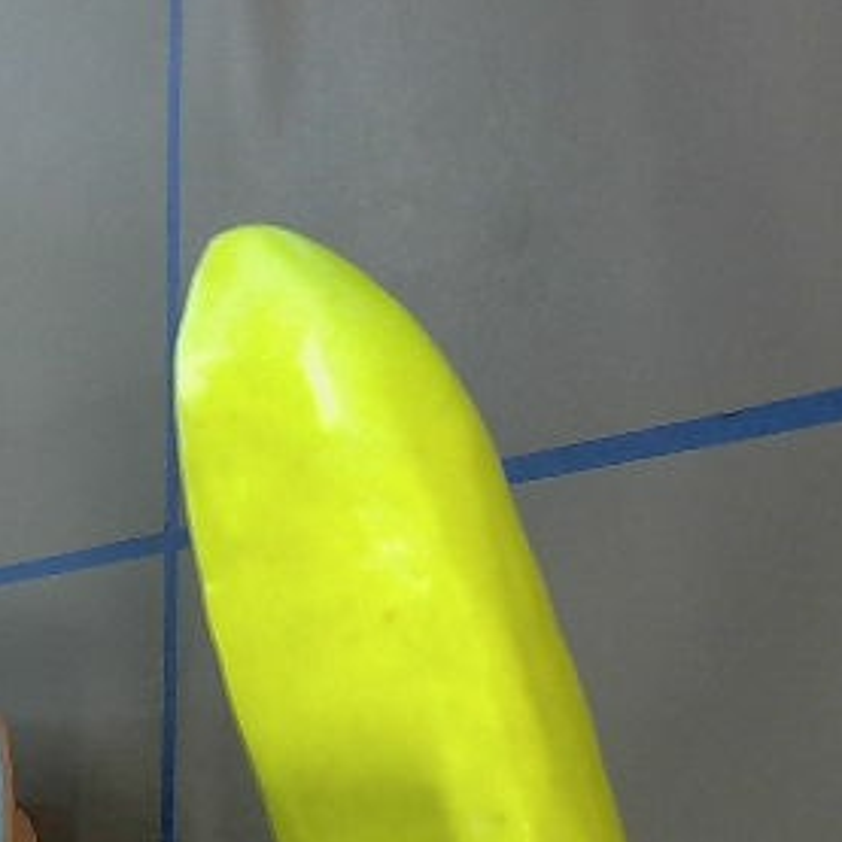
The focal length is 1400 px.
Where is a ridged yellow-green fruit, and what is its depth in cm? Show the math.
Position in the image: (405, 700)
Opposite edges: (263, 794), (589, 721)
Size in pixels = √((589 - 263)² + (794 - 721)²) = 334 px
Physical size ≈ 3.6 cm
Depth = focal length × physical size / size in pixels = 1400 × 3.6 / 334 = 15.1 cm
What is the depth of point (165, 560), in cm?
66.7
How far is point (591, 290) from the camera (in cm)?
49.2
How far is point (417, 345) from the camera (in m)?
0.159
